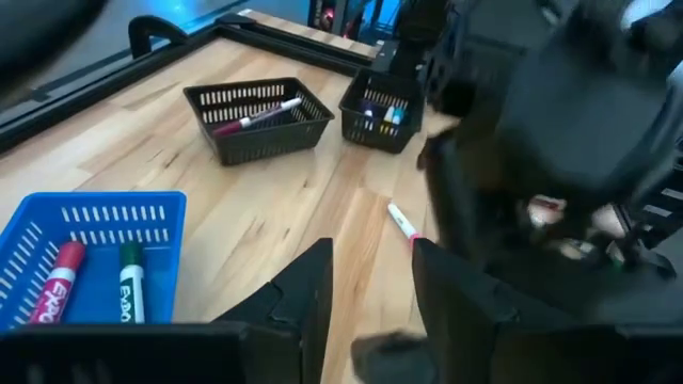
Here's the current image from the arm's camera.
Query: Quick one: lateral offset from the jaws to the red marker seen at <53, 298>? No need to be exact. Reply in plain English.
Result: Compared with the fingertips, the red marker seen at <53, 298> sits off to the side by 22 centimeters left.
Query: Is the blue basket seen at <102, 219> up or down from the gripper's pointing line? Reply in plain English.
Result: For pointing at the blue basket seen at <102, 219>, the required vertical shift in the gripper's frame is down.
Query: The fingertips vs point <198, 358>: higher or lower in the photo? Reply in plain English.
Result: The fingertips are higher in the photo.
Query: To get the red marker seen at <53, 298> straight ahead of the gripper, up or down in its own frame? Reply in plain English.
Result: In gripper coordinates, the vertical direction toward the red marker seen at <53, 298> is down.
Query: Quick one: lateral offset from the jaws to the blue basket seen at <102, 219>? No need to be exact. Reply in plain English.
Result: Compared with the fingertips, the blue basket sits off to the side by 21 centimeters left.
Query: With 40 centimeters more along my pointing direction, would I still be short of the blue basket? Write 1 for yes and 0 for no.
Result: 0
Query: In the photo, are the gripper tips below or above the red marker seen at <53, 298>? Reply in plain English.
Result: In the photo, the gripper tips are above the red marker seen at <53, 298>.
